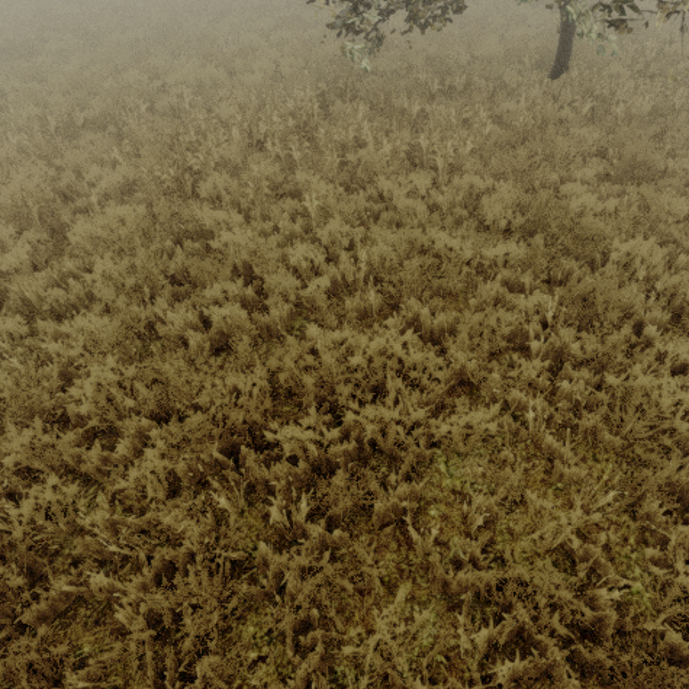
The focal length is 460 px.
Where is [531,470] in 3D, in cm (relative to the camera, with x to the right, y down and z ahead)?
(144, 96, 347)

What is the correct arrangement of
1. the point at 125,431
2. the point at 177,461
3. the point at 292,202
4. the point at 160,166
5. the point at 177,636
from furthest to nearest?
the point at 160,166 > the point at 292,202 > the point at 125,431 > the point at 177,461 > the point at 177,636

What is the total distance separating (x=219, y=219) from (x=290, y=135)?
2.04m

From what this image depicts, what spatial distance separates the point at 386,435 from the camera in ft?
12.6

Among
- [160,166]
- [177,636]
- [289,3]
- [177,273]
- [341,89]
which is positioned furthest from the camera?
[289,3]

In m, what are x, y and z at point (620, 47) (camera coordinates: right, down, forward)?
(7.37, -7.96, 11.33)

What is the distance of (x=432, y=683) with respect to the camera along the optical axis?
2.93m

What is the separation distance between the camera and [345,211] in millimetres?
6229

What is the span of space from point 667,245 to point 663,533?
4175mm

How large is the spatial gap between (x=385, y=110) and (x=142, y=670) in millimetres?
8923

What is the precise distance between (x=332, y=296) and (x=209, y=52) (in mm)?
10134

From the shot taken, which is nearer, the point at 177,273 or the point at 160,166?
the point at 177,273

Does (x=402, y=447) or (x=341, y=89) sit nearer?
(x=402, y=447)

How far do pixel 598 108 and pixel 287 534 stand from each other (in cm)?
970

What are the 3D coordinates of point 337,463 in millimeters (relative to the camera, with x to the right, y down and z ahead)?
(-41, 982, 3958)

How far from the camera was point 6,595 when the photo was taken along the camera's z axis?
10.9 feet

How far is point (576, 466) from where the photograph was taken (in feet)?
12.2

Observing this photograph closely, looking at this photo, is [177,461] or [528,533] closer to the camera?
[528,533]

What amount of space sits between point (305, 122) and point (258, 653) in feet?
26.4

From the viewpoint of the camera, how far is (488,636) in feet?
9.46

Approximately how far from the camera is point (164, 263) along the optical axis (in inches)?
219

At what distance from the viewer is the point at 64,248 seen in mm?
6844

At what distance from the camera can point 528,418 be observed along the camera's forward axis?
149 inches
